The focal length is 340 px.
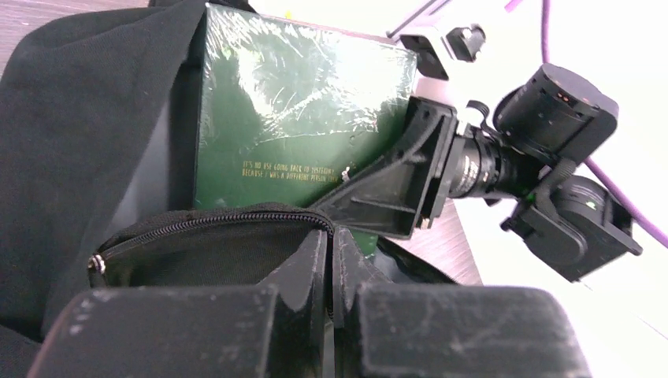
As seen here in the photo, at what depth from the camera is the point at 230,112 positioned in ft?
0.754

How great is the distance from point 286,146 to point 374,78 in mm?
82

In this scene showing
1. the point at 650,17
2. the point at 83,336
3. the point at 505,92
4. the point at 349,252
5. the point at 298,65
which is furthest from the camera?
the point at 505,92

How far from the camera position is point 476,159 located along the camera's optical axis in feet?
0.891

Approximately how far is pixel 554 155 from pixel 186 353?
11.82 inches

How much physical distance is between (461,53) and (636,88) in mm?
514

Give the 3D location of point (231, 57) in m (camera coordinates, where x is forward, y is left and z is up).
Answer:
(0.219, 0.067, 0.086)

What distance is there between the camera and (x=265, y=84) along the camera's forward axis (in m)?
0.232

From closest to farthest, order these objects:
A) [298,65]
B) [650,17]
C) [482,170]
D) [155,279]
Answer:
[155,279]
[298,65]
[482,170]
[650,17]

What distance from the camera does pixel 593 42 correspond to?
1.904ft

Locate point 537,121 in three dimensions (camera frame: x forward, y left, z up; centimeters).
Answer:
(25.3, -15.2, 5.1)

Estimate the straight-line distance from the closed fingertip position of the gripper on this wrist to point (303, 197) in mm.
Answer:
113

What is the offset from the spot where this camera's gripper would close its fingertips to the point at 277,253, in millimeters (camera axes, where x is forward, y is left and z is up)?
(10, 23, -11)

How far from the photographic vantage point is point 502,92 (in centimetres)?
69.4

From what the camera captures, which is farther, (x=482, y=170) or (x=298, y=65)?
(x=482, y=170)

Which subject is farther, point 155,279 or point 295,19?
point 295,19

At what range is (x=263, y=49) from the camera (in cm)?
22.4

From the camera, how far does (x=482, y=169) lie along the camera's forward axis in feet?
0.899

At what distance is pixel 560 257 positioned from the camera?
27.1cm

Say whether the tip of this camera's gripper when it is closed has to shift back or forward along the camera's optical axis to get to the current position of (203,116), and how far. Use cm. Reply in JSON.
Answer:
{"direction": "forward", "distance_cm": 7.6}

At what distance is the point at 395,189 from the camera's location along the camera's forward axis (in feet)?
0.836

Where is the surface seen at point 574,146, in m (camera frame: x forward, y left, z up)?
(0.253, -0.181, 0.032)

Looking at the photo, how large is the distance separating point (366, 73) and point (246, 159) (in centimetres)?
10.6

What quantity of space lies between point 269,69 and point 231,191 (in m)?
0.089

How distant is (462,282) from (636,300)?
0.960 ft

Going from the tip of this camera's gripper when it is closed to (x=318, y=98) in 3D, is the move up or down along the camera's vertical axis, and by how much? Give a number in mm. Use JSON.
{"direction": "up", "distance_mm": 84}

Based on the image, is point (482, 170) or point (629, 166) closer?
point (482, 170)
